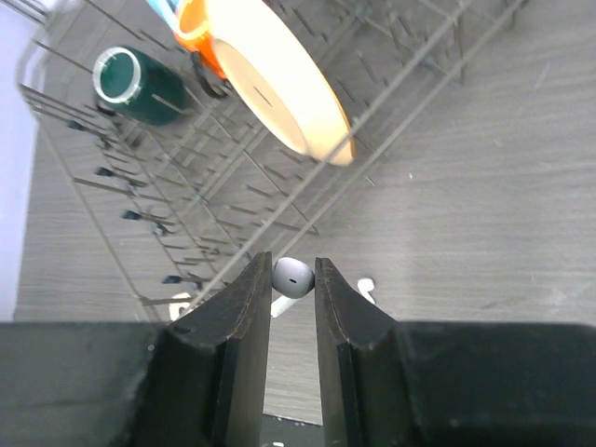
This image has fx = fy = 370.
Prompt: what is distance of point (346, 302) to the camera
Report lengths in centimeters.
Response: 9.4

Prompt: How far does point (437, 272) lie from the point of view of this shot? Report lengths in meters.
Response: 0.391

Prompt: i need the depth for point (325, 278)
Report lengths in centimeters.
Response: 11.3

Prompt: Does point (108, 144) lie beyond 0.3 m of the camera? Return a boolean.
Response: True

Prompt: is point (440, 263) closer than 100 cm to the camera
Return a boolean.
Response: True

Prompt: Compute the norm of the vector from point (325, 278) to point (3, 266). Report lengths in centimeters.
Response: 86.7

